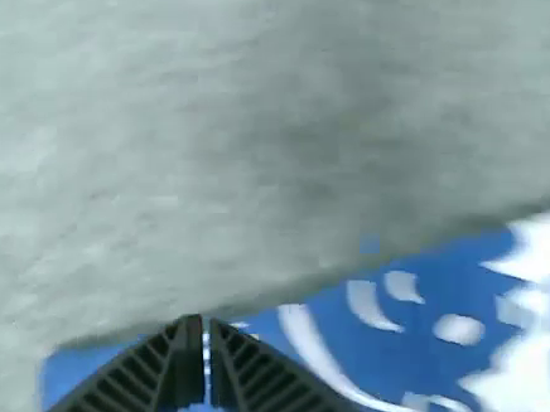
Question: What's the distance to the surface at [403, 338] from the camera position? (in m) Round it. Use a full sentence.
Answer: The surface at [403, 338] lies at roughly 0.21 m from the camera.

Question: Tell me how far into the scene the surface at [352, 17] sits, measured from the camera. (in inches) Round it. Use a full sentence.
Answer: Measured from the camera, the surface at [352, 17] is 9 in away.

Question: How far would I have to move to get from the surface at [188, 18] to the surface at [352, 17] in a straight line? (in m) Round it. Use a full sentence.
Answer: Between the surface at [188, 18] and the surface at [352, 17], the distance is 0.07 m.

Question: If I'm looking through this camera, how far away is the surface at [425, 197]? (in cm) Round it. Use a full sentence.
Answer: The depth of the surface at [425, 197] is 22 cm.

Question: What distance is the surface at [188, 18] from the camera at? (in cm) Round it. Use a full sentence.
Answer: From the viewpoint of this photo, the surface at [188, 18] is 23 cm away.

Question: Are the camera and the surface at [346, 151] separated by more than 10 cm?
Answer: yep

